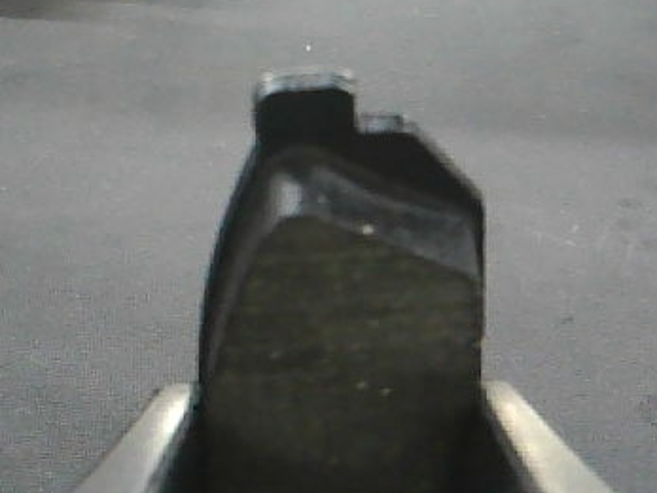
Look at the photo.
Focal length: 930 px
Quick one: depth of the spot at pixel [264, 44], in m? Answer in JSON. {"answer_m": 0.879}
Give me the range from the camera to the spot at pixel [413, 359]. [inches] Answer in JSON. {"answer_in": 4.6}
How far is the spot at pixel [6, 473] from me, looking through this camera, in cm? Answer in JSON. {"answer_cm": 44.9}
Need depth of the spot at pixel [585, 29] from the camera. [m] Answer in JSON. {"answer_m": 0.916}
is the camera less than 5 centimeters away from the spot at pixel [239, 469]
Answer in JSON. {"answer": false}
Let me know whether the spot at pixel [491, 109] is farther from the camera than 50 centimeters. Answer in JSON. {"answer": true}
